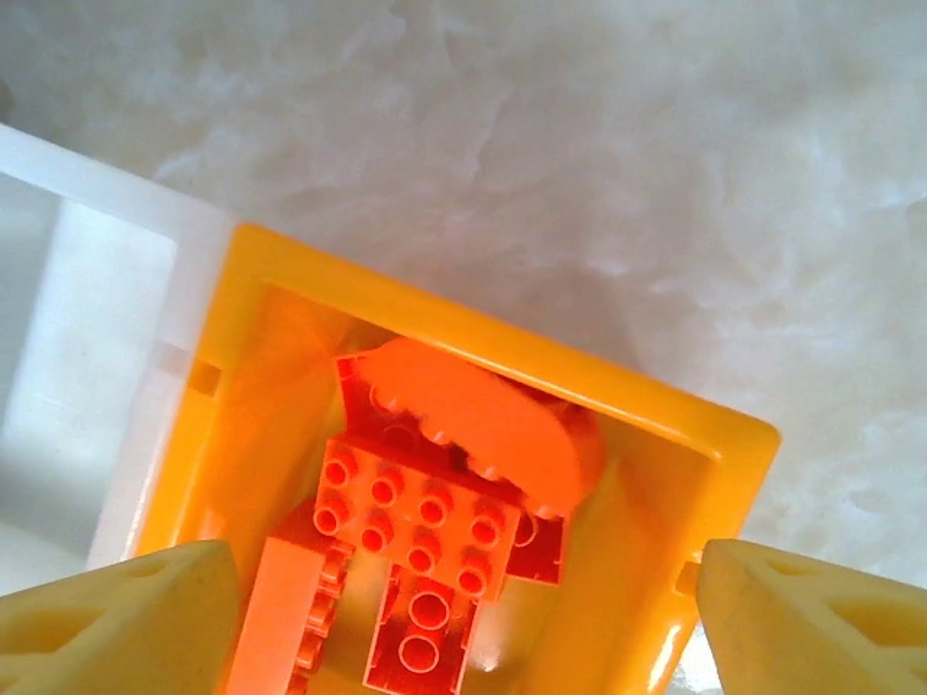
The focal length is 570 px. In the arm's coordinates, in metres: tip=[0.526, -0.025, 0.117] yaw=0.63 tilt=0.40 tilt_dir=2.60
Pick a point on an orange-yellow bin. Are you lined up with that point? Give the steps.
Orange-yellow bin: at (509, 345)
Where the gripper would land: (500, 472)
Gap right in the picture ≈ 0.005 m
Gap up in the picture ≈ 0.035 m
Picture right, in the arm's axes = (cos(yaw), sin(yaw)) = (cos(0.63), sin(0.63)) = (0.808, 0.589)
Picture up, in the arm's axes = (-sin(yaw), cos(yaw)) = (-0.589, 0.808)
Move = gap right · picture right + gap up · picture up = 0.005 · (0.808, 0.589) + 0.035 · (-0.589, 0.808) = (-0.017, 0.031) m
Target = tip + move = (0.526, -0.025) + (-0.017, 0.031) = (0.509, 0.006) m
Length of the move = √((-0.017)² + 0.031²) = 0.035 m
Lined up (within 0.02 m)? 0.035 ≥ 0.02, so no
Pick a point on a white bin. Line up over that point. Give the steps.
White bin: at (116, 196)
Where the gripper would land: (500, 472)
Gap right in the picture ≈ -0.081 m
Gap up in the picture ≈ 0.068 m
Picture right, in the arm's axes = (cos(yaw), sin(yaw)) = (cos(0.63), sin(0.63)) = (0.808, 0.589)
Picture up, in the arm's axes = (-sin(yaw), cos(yaw)) = (-0.589, 0.808)
Move = gap right · picture right + gap up · picture up = -0.081 · (0.808, 0.589) + 0.068 · (-0.589, 0.808) = (-0.106, 0.007) m
Target = tip + move = (0.526, -0.025) + (-0.106, 0.007) = (0.420, -0.018) m
Length of the move = √((-0.106)² + 0.007²) = 0.106 m
Lined up to begin with (within 0.02 m)? 0.106 ≥ 0.02, so no
